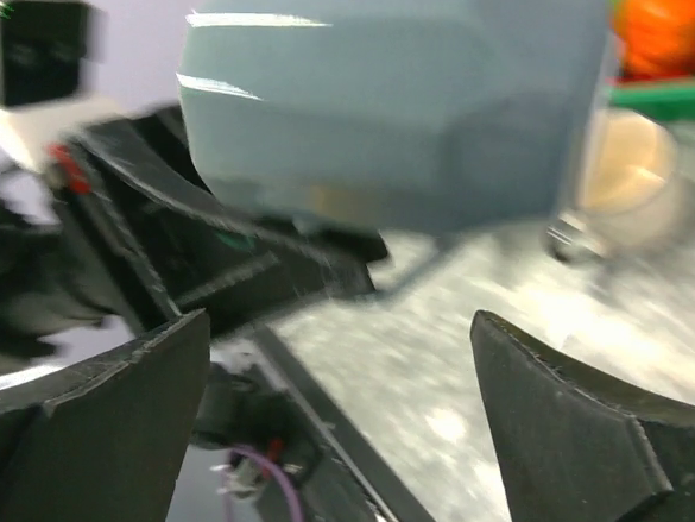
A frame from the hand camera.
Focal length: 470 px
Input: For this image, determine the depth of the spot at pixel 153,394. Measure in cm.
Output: 10.9 centimeters from the camera.
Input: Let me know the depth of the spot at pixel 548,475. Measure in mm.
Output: It's about 90 millimeters away.
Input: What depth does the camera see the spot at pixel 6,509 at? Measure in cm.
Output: I'd estimate 6.7 centimeters.
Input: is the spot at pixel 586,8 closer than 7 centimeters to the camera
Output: Nope
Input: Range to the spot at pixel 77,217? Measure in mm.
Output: 183 millimeters, roughly.
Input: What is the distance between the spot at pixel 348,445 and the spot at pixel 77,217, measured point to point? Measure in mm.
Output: Best guess: 415 millimeters.
